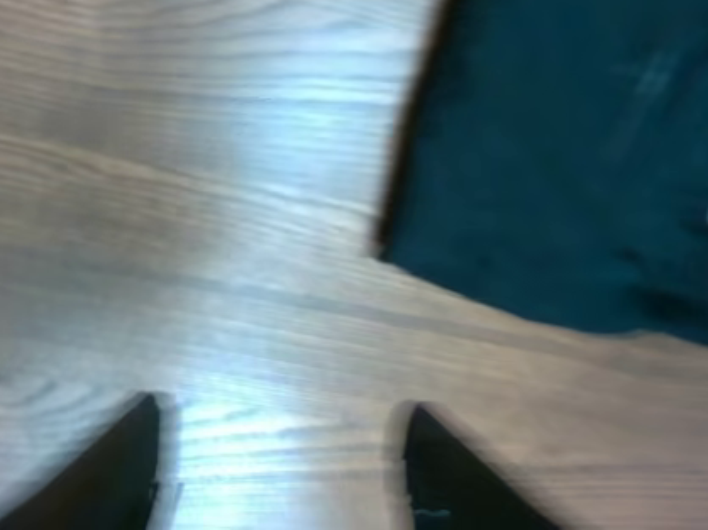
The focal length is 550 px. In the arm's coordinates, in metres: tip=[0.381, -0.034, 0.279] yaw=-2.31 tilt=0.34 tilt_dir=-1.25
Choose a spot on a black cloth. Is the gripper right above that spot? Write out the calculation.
Black cloth: pixel (632, 27)
Where the gripper would land: (212, 209)
Gap right in the image ≈ 0.291 m
Gap up in the image ≈ 0.127 m
Image right, in the arm's axes = (cos(yaw), sin(yaw)) = (cos(-2.31), sin(-2.31)) = (-0.674, -0.739)
Image up, in the arm's axes = (-sin(yaw), cos(yaw)) = (0.739, -0.674)
Move = gap right × image right + gap up × image up = 0.291 × (-0.674, -0.739) + 0.127 × (0.739, -0.674) = (-0.102, -0.301) m
New position = tip + move = (0.381, -0.034) + (-0.102, -0.301) = (0.279, -0.335) m
Length of the move = √((-0.102)² + (-0.301)²) = 0.318 m
Lined up (within 0.02 m)? 0.318 ≥ 0.02, so no
